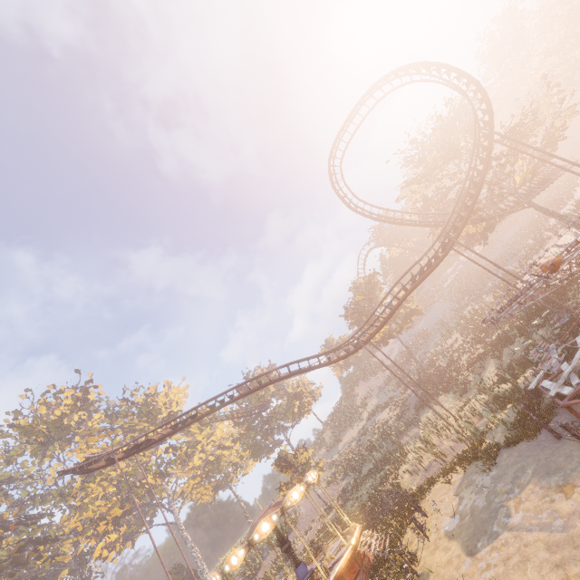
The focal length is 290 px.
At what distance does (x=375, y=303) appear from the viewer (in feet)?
144

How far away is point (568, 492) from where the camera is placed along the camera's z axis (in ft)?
26.7

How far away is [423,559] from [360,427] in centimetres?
3807

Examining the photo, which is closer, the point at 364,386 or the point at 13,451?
the point at 13,451

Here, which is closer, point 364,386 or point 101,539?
point 101,539

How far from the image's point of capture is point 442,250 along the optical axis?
22.9 m

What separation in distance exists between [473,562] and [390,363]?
4979 cm

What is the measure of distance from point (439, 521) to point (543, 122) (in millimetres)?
36354

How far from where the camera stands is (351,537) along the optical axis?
54.4ft

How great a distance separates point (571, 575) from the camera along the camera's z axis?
6.22 m

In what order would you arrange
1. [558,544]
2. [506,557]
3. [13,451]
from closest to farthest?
[558,544] → [506,557] → [13,451]

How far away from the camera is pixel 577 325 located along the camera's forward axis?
17.3m

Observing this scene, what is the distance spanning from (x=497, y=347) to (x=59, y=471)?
4031 cm

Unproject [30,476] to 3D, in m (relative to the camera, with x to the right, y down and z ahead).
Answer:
(-38.53, 27.63, 43.03)

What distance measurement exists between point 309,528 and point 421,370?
76.9ft

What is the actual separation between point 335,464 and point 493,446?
3065 centimetres

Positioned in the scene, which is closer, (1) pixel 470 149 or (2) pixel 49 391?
(1) pixel 470 149

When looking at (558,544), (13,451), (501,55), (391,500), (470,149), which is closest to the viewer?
(558,544)

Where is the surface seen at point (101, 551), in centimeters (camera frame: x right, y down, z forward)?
(-2742, 3812, 4228)

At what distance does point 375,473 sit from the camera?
1049 inches

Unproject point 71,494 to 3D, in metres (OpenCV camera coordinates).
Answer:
(-30.47, 28.45, 40.38)

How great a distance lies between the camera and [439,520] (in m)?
12.8

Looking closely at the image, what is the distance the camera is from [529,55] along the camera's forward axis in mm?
46750
